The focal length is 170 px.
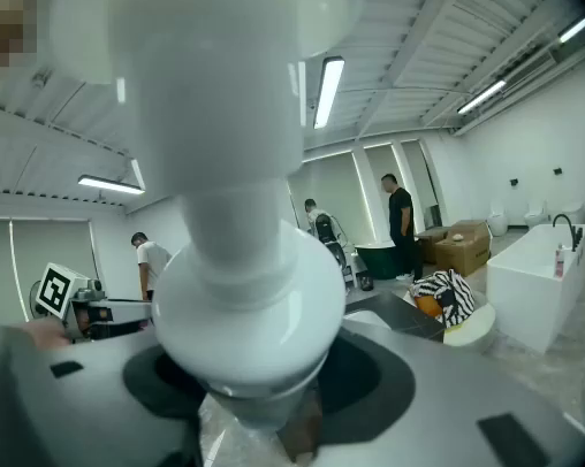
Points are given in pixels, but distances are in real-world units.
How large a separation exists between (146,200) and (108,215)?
3.280 feet

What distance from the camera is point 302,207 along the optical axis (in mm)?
3394

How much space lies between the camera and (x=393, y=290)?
2.37 meters

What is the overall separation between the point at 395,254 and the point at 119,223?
5691 mm

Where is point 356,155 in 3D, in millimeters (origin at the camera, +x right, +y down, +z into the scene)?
(1335, -1576, 3359)

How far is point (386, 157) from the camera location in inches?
135.39

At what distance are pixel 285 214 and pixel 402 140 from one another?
3126mm

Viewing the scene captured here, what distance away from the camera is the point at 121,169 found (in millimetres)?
1767

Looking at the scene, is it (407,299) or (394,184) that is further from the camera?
(394,184)

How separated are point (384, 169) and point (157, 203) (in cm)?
503.2

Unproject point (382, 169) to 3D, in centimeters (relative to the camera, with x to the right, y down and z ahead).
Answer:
(193.8, -133.8, 344.4)

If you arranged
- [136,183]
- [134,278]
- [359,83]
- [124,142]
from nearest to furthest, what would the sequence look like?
[124,142] → [359,83] → [136,183] → [134,278]

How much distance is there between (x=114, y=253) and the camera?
2.63m

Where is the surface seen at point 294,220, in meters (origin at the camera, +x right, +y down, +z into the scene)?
(0.036, -0.256, 3.367)

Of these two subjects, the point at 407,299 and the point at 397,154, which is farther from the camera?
the point at 397,154

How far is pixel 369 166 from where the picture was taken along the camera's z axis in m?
3.32

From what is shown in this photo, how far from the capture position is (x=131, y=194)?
8.853 ft

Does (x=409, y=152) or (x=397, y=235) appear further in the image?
(x=409, y=152)

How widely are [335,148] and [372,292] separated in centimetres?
276.0

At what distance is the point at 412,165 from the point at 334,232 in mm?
2738

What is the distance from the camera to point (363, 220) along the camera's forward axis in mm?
3469

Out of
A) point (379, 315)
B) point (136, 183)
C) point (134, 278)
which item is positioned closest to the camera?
point (379, 315)

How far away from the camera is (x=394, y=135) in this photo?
3360 millimetres
